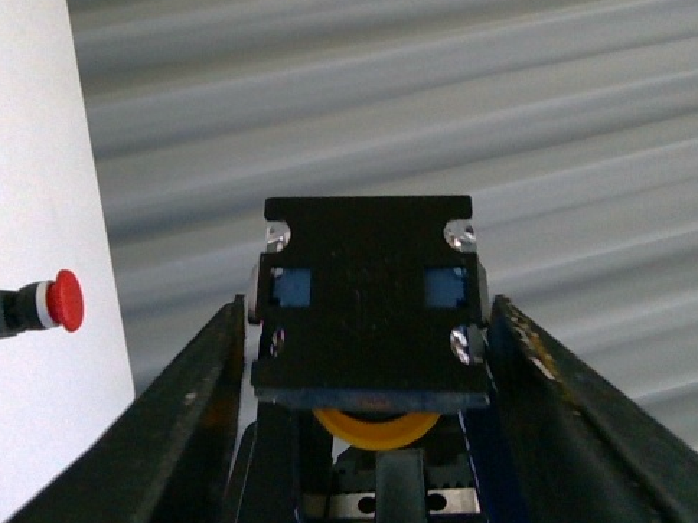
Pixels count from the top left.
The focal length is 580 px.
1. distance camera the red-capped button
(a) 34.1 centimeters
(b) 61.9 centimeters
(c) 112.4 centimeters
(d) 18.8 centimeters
a
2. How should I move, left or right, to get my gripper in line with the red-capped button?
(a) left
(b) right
a
